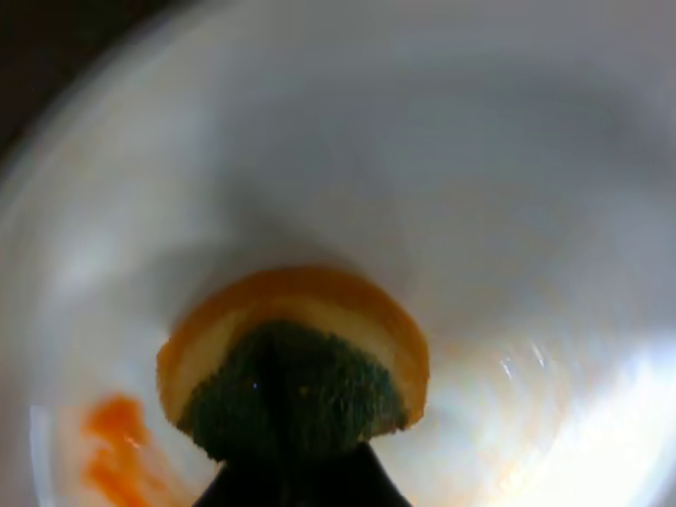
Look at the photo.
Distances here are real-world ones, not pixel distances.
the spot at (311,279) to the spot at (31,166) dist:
55 millimetres
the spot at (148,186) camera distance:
82 millimetres
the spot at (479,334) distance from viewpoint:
103 millimetres
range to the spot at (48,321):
84 millimetres
